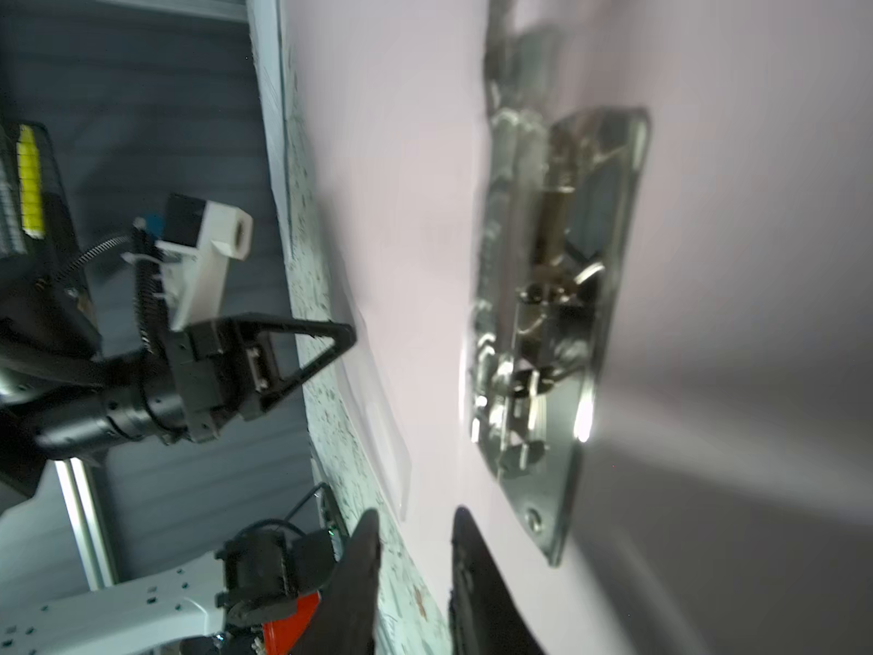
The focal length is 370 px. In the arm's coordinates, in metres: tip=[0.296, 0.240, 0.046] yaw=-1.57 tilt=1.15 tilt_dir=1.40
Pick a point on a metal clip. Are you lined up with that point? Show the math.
Metal clip: pixel (541, 317)
Going straight down, the gripper lands at: (529, 481)
Gap right in the image ~ 0.001 m
Gap up in the image ~ 0.049 m
Image right, in the arm's axes = (cos(yaw), sin(yaw)) = (cos(-1.57), sin(-1.57)) = (0.001, -1.000)
Image up, in the arm's axes = (-sin(yaw), cos(yaw)) = (1.000, 0.001)
Move = gap right * image right + gap up * image up = 0.001 * (0.001, -1.000) + 0.049 * (1.000, 0.001) = (0.049, -0.001) m
Goal = tip + move = (0.296, 0.240) + (0.049, -0.001) = (0.345, 0.239) m
Length of the move = sqrt(0.049**2 + (-0.001)**2) = 0.049 m
Lined up (within 0.02 m)? 0.049 >= 0.02, so no
